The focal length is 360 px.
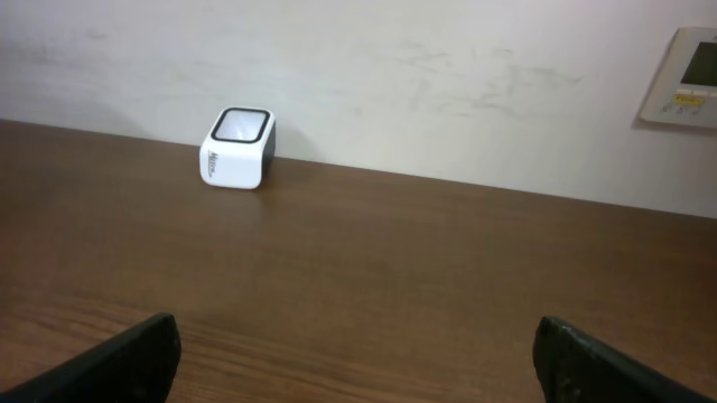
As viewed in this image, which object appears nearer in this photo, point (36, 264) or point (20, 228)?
point (36, 264)

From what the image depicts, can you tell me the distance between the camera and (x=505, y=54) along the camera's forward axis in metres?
0.529

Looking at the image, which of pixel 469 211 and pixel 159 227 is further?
pixel 469 211

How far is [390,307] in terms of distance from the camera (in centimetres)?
35.2

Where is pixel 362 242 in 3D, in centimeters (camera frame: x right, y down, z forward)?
(0.9, 5.2, 44.6)

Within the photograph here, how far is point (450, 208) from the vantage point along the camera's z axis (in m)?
0.544

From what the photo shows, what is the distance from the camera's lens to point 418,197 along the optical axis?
22.24 inches

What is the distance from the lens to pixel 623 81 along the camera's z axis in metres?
0.520

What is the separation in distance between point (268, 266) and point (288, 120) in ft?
1.047

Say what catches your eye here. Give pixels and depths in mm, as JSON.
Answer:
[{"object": "scanner", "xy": [236, 146], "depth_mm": 520}, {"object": "wall panel", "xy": [683, 76], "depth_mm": 503}]

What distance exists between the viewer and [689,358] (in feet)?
1.073

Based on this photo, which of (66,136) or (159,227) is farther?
(66,136)

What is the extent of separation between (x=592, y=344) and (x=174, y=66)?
69.9 cm

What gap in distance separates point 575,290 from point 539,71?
0.321 m

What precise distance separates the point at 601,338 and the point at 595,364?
0.341 m

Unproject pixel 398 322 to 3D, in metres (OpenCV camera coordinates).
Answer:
(0.040, 0.113, 0.335)

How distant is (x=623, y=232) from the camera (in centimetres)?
52.5

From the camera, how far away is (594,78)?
20.65 inches
